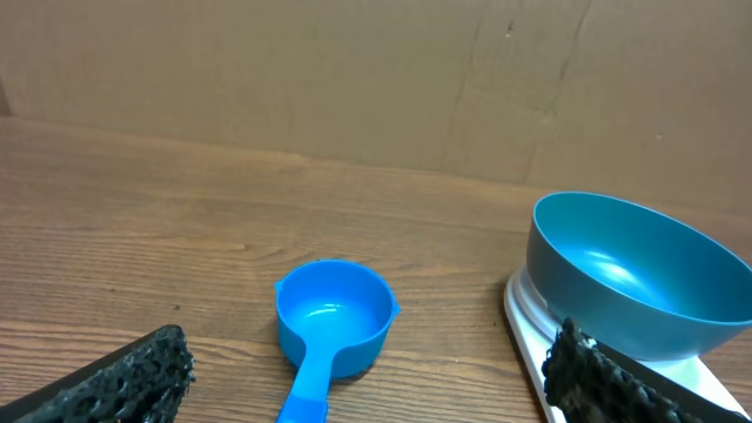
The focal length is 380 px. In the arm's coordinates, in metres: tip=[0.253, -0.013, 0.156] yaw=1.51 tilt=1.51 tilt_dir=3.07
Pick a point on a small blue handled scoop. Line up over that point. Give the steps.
Small blue handled scoop: pixel (331, 326)
Spot straight below the gripper: below the picture
Gap right in the picture ~ -0.010 m
Gap up in the picture ~ 0.154 m
Picture right, in the arm's axes = (cos(yaw), sin(yaw)) = (cos(1.51), sin(1.51)) = (0.061, 0.998)
Picture up, in the arm's axes = (-sin(yaw), cos(yaw)) = (-0.998, 0.061)
Move = gap right * picture right + gap up * picture up = -0.010 * (0.061, 0.998) + 0.154 * (-0.998, 0.061) = (-0.154, -0.001) m
New position = tip + move = (0.253, -0.013) + (-0.154, -0.001) = (0.099, -0.014) m
Length of the move = sqrt((-0.154)**2 + (-0.001)**2) = 0.154 m
Lined up before the move (within 0.02 m)? 0.154 >= 0.02, so no
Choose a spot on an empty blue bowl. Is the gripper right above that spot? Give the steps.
Empty blue bowl: pixel (640, 276)
Spot straight below the gripper: below the picture
Gap right in the picture ~ 0.274 m
Gap up in the picture ~ 0.219 m
Picture right, in the arm's axes = (cos(yaw), sin(yaw)) = (cos(1.51), sin(1.51)) = (0.061, 0.998)
Picture up, in the arm's axes = (-sin(yaw), cos(yaw)) = (-0.998, 0.061)
Move = gap right * picture right + gap up * picture up = 0.274 * (0.061, 0.998) + 0.219 * (-0.998, 0.061) = (-0.202, 0.287) m
New position = tip + move = (0.253, -0.013) + (-0.202, 0.287) = (0.051, 0.274) m
Length of the move = sqrt((-0.202)**2 + 0.287**2) = 0.351 m
Lined up (within 0.02 m)? 0.351 >= 0.02, so no
